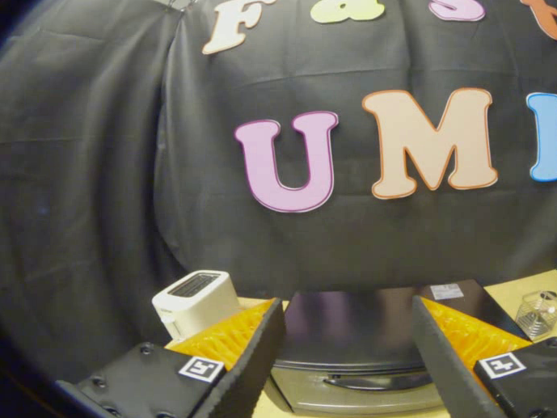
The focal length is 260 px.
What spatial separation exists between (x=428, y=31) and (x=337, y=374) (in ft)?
2.931

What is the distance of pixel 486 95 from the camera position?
46.9 centimetres

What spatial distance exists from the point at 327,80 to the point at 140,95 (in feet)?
2.130

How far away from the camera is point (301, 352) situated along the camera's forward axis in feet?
0.951

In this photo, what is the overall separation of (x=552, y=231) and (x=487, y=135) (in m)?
0.413

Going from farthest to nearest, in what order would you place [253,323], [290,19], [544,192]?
[290,19] → [544,192] → [253,323]

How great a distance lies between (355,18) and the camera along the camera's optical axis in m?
0.557

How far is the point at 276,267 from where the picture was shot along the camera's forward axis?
78.3 centimetres

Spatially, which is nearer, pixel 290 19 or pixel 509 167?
pixel 509 167

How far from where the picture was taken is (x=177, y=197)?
2.770 ft

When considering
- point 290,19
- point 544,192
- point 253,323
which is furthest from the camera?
point 290,19

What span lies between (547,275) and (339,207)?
0.730 m

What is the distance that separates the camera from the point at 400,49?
0.530 m

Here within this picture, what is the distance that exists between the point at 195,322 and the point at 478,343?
52.4cm

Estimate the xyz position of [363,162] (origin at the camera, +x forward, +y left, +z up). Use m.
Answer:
(0.631, -0.210, 0.134)

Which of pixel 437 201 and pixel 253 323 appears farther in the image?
pixel 437 201

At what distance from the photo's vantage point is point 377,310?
356 mm

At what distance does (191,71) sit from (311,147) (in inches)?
21.62

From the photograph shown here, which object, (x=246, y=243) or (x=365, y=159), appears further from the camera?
(x=246, y=243)

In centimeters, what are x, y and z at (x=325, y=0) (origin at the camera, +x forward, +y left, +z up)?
(57.2, -7.9, 74.7)

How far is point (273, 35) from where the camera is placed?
2.142 ft

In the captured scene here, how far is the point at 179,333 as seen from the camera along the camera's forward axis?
49.5cm

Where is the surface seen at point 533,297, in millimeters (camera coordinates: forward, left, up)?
(354, -550, -254)
